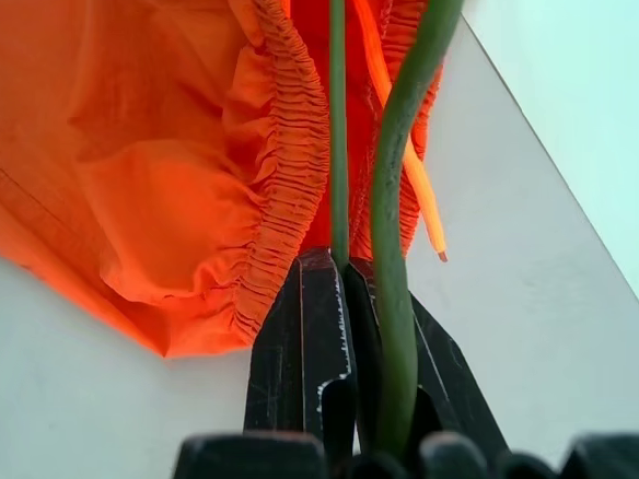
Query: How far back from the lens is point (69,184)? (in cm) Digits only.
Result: 17.1
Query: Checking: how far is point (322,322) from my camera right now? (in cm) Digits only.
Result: 6.5
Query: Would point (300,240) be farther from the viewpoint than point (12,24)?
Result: no
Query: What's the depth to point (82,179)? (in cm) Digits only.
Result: 16.9
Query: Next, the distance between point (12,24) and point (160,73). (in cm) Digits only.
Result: 7.0
